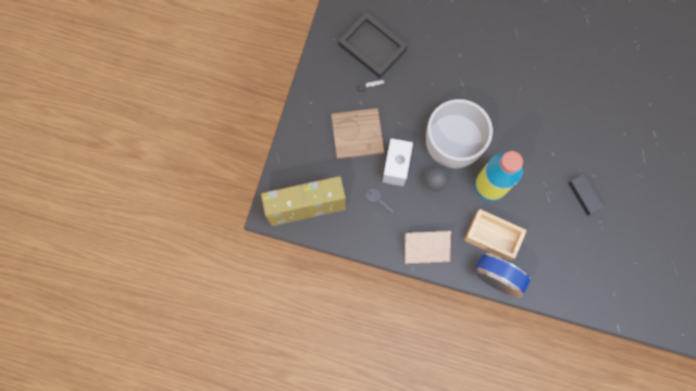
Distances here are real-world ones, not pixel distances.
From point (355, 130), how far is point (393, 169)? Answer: Approx. 115 mm.
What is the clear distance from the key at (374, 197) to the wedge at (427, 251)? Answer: Approx. 44 mm.
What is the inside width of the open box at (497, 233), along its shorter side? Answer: Approx. 41 mm.
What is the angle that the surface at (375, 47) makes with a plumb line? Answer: Approx. 90°.
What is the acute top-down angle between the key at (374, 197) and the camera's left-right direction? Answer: Approx. 42°.
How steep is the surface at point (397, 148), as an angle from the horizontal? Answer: Approx. 0°.
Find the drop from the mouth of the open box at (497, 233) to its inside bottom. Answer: Approx. 29 mm.
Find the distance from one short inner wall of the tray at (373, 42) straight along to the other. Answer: Approx. 82 mm.
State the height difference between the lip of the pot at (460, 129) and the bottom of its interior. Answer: Approx. 55 mm.
